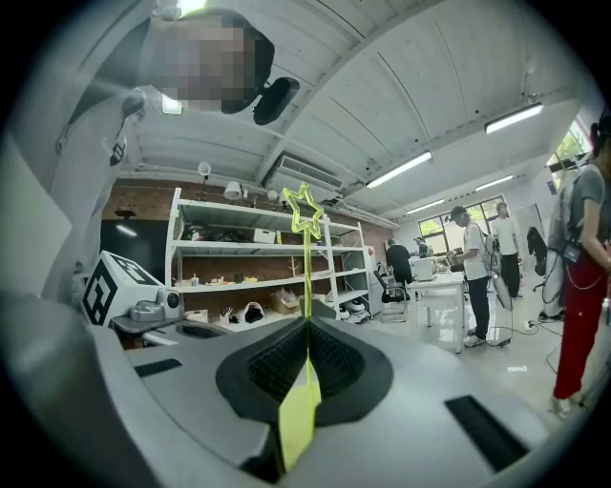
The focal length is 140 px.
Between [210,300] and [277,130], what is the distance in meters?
2.615

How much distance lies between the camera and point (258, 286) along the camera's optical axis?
5.240 ft

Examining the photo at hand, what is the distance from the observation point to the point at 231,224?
2.065 meters

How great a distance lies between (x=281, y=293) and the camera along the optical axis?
1.907 m

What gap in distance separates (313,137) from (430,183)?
139.79 inches

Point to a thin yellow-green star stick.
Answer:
(305, 276)

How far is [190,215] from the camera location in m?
1.521

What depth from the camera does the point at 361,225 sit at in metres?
4.610

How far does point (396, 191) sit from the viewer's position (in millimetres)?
3601

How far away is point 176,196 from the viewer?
3.918 ft

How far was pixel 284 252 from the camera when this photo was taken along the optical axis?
7.456 ft

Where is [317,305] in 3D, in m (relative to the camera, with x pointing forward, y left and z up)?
(1.541, -0.113, -0.682)

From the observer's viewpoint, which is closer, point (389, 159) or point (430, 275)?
point (430, 275)

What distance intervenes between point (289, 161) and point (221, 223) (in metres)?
1.412

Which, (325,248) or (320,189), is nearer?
(325,248)

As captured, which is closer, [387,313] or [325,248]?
[325,248]

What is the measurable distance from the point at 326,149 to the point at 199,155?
2.140 meters

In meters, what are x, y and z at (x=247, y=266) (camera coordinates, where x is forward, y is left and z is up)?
(2.226, 0.965, -0.353)
